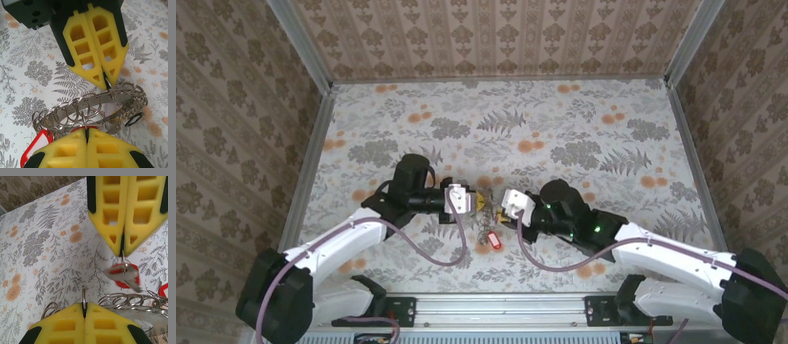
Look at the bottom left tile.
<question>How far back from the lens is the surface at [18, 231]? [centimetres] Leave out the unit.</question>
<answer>53.5</answer>
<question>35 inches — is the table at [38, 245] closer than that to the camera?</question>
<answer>yes</answer>
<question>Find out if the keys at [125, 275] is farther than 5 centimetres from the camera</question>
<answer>yes</answer>
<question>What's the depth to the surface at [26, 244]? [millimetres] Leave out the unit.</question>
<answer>457</answer>
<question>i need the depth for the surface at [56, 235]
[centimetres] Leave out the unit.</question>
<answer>42.0</answer>
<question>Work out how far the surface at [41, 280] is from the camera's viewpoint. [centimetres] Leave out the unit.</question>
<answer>33.9</answer>
